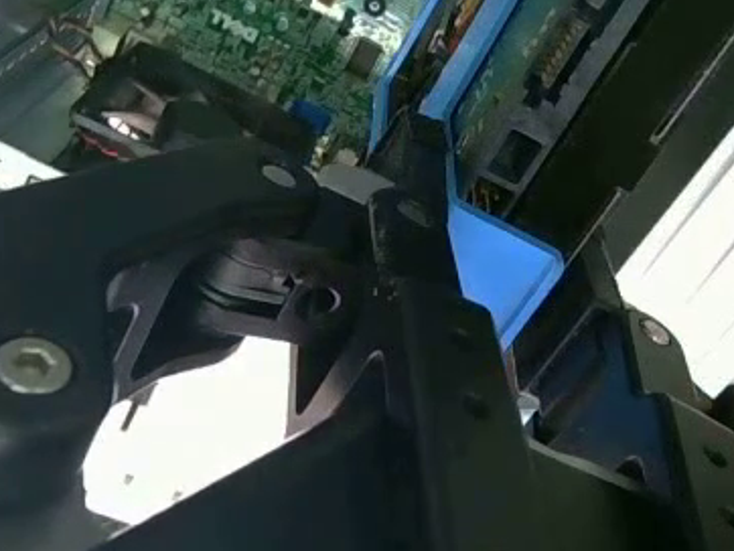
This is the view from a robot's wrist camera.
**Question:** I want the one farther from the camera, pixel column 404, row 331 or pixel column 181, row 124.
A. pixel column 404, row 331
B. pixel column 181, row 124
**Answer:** B. pixel column 181, row 124

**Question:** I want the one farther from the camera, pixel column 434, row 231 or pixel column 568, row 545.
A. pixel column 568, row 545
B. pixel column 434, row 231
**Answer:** B. pixel column 434, row 231

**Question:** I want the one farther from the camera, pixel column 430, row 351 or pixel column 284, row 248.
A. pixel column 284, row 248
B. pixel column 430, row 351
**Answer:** A. pixel column 284, row 248

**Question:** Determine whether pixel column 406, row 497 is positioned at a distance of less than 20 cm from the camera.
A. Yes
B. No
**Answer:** A. Yes

